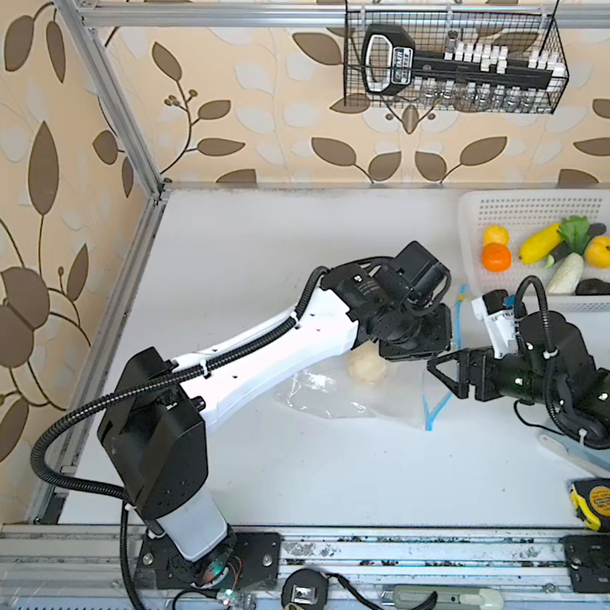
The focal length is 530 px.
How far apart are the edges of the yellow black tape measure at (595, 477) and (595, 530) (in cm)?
7.1
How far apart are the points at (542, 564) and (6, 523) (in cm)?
78.9
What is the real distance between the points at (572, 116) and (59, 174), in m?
0.994
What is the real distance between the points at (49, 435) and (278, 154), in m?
0.863
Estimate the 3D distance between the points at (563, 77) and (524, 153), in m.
0.364
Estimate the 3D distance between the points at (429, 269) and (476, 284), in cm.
33.4
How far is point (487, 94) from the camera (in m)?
0.898
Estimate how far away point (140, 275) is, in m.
1.096
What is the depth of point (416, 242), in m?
0.634
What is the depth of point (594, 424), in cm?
59.2
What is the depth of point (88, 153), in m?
1.011
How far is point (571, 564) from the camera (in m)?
0.749
